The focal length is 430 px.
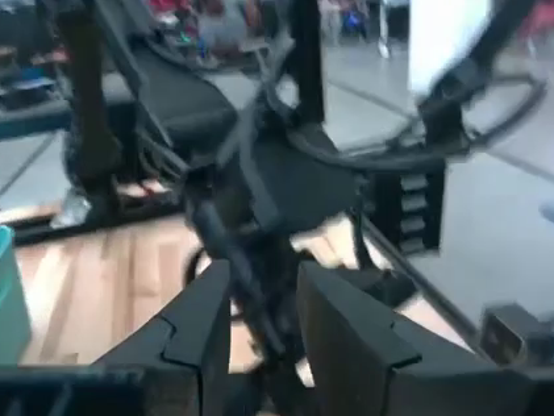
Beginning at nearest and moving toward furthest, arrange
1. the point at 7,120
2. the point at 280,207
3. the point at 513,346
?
the point at 280,207 → the point at 513,346 → the point at 7,120

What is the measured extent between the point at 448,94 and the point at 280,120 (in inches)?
23.67

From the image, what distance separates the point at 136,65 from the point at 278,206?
0.187 metres

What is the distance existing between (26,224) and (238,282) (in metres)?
0.565

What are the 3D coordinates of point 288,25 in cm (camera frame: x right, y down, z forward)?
(1.5, -26.1, 61.3)

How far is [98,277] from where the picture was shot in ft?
1.786

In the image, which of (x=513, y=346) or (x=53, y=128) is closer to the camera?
(x=513, y=346)

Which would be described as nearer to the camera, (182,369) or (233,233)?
(182,369)

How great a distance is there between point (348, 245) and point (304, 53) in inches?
11.38

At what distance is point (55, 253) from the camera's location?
0.605 meters

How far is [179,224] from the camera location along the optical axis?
0.658 m

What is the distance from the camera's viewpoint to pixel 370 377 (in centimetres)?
6.8

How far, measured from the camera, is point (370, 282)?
9.56 inches

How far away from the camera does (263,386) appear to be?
0.846ft

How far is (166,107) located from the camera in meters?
0.305

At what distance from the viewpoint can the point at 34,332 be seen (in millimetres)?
452

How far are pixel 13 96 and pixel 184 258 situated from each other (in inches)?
30.93

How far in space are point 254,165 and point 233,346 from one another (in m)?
0.248

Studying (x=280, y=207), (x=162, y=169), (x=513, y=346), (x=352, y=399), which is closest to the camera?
(x=352, y=399)

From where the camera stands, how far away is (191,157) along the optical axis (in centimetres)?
29.4

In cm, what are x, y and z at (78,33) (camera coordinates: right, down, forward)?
(-21.3, -18.8, 43.1)

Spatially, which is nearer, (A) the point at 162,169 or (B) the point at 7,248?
(A) the point at 162,169

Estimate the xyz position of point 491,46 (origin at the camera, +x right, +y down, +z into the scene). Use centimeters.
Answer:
(35.4, -27.0, 75.1)
